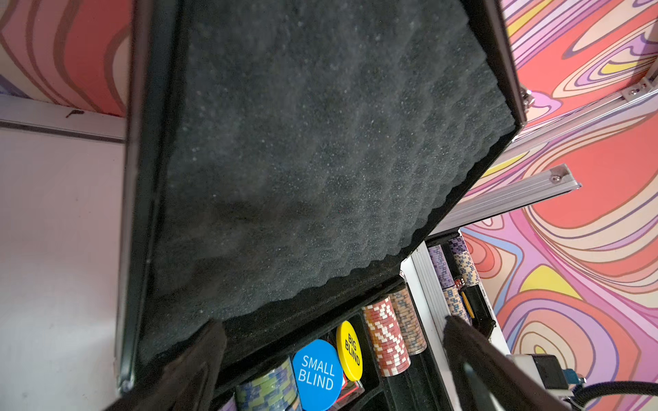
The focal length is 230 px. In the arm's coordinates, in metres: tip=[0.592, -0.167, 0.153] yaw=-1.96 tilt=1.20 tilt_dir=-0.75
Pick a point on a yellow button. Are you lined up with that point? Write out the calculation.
Yellow button: at (349, 350)
Spot straight below the gripper: (238, 344)
Gap right in the image ~ 0.123 m
Gap up in the image ~ 0.002 m
Image right, in the arm's axes = (cos(yaw), sin(yaw)) = (cos(-1.96), sin(-1.96)) = (-0.379, -0.925)
Image up, in the arm's axes = (-sin(yaw), cos(yaw)) = (0.925, -0.379)
Move = gap right * image right + gap up * image up = 0.123 * (-0.379, -0.925) + 0.002 * (0.925, -0.379) = (-0.045, -0.115) m
New position = tip + move = (0.592, -0.167) + (-0.045, -0.115) = (0.547, -0.282) m
Length of the move = sqrt((-0.045)**2 + (-0.115)**2) = 0.123 m
Lined up (within 0.02 m)? 0.123 >= 0.02, so no
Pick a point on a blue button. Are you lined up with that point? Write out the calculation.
Blue button: at (317, 373)
Spot straight below the gripper: (238, 344)
Gap right in the image ~ 0.086 m
Gap up in the image ~ -0.015 m
Image right, in the arm's axes = (cos(yaw), sin(yaw)) = (cos(-1.96), sin(-1.96)) = (-0.379, -0.925)
Image up, in the arm's axes = (-sin(yaw), cos(yaw)) = (0.925, -0.379)
Move = gap right * image right + gap up * image up = 0.086 * (-0.379, -0.925) + (-0.015) * (0.925, -0.379) = (-0.046, -0.074) m
New position = tip + move = (0.592, -0.167) + (-0.046, -0.074) = (0.546, -0.241) m
Length of the move = sqrt((-0.046)**2 + (-0.074)**2) = 0.087 m
Lined up (within 0.02 m)? 0.087 >= 0.02, so no
